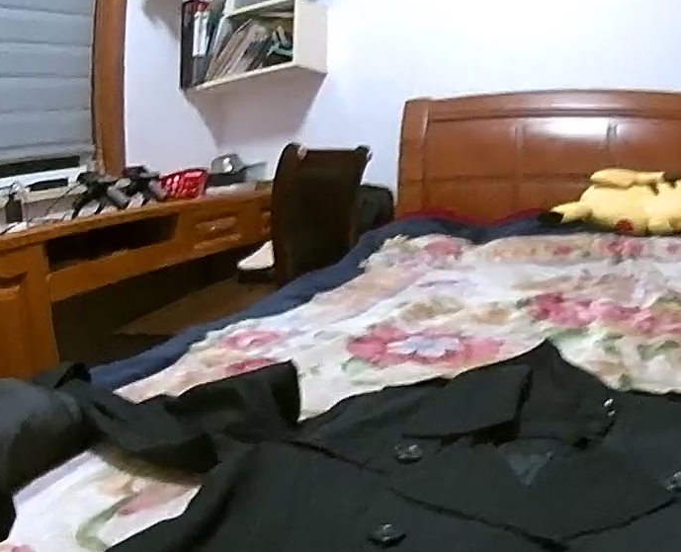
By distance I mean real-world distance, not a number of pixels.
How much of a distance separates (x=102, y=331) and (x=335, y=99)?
3.904 feet

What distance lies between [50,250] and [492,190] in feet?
4.337

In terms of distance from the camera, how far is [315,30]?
7.114ft

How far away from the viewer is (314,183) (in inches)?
59.46

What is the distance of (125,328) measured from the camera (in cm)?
157.9

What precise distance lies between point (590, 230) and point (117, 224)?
127.6cm

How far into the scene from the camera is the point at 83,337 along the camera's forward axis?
4.827 feet

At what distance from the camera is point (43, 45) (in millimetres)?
1723

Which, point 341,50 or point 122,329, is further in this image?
point 341,50

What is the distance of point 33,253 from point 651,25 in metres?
1.882

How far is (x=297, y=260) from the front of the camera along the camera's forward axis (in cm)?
151.2

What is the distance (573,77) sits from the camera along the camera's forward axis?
74.49 inches

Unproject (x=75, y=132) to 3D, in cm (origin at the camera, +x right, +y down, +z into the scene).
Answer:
(-89.3, -49.5, 190.0)

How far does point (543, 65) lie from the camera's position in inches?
76.14

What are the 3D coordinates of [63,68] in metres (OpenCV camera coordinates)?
(-0.933, -0.696, 1.818)

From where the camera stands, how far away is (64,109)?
1849mm

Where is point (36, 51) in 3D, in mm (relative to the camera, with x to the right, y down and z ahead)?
(-987, -724, 1698)

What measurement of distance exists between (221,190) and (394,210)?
638mm

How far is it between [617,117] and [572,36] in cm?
33.8
